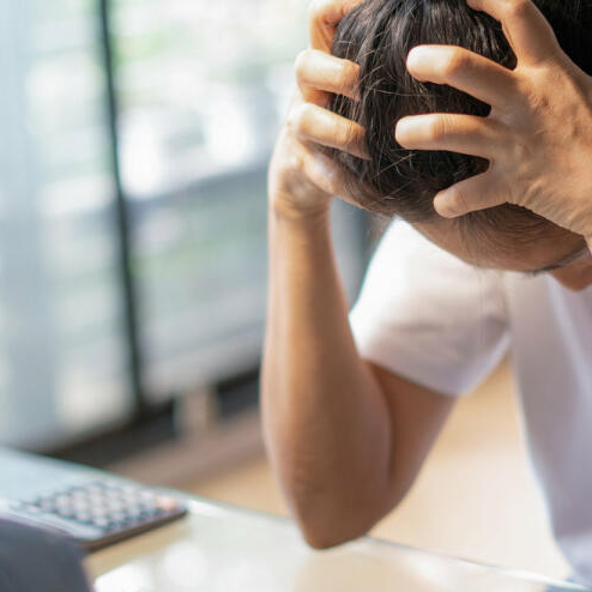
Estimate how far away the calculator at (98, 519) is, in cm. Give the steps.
Edge pixels: (10, 507), (187, 511)
True size ≈ 13.6 cm
Apparent size = √((187 − 10)² + (511 − 507)²) = 177 px
Focal length ≈ 1410 px
Distance = focal length × true size ÷ apparent size = 1410 × 13.6 ÷ 177 = 108.3 cm
